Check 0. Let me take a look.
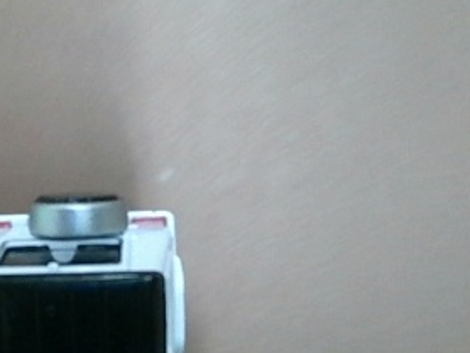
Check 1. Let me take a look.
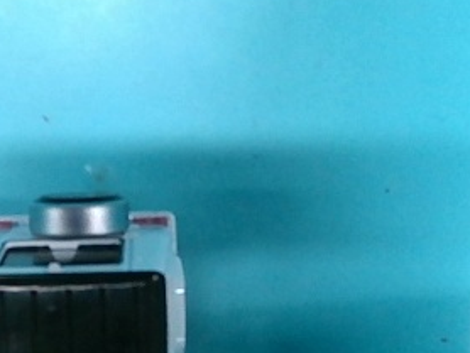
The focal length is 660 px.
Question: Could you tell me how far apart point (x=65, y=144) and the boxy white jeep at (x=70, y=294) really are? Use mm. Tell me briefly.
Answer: Approximately 67 mm.

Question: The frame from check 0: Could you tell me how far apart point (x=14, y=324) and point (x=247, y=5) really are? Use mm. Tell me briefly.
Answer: About 123 mm.

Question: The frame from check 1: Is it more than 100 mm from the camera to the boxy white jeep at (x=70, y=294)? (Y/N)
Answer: Y

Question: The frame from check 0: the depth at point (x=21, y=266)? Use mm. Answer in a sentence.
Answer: I'd say 126 mm.

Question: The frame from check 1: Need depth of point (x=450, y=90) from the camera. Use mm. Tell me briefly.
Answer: 193 mm.

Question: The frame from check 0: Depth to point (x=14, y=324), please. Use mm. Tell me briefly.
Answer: About 120 mm from the camera.

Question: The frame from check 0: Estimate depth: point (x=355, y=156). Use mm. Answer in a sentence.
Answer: The camera is 209 mm from point (x=355, y=156).

